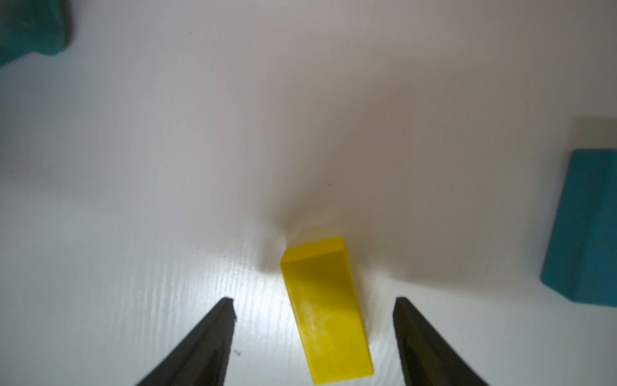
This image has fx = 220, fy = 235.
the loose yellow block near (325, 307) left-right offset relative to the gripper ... right by 0.6 cm
